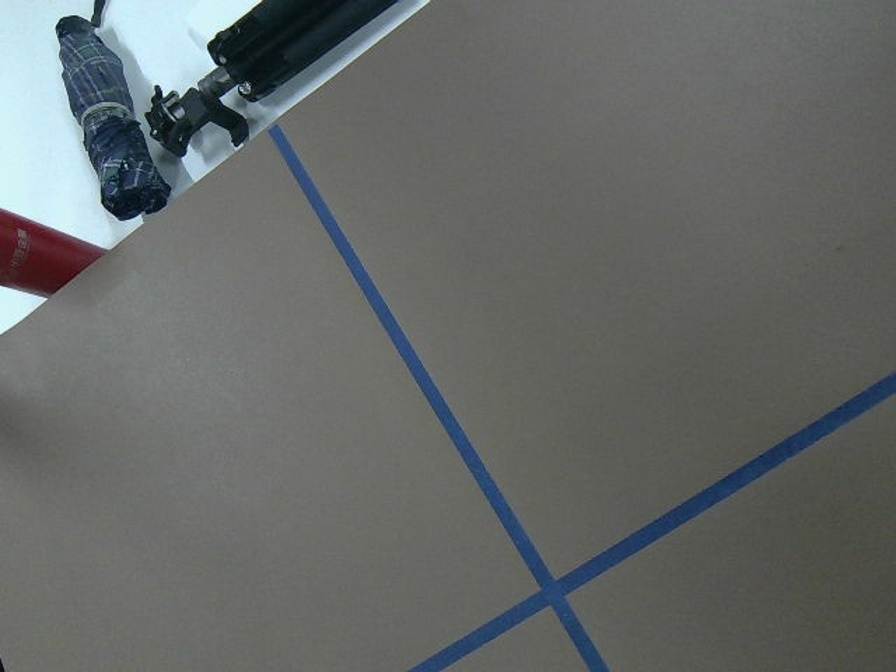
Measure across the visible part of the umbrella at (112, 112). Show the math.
Physical size ≈ 5.1 cm
Edge pixels: (81, 125), (132, 105)
Size in the image = √((132 − 81)² + (125 − 105)²) = 55 px
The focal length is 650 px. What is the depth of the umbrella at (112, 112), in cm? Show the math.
Distance = focal length × physical size / size in the image = 650 × 5.1 / 55 = 60.3 cm
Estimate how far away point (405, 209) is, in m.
0.470
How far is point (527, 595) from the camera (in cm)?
40.4
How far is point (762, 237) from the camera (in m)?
0.401
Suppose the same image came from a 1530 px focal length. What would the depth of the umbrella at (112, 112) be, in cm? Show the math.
Distance = focal length × physical size / size in the image = 1530 × 5.1 / 55 = 141.9 cm
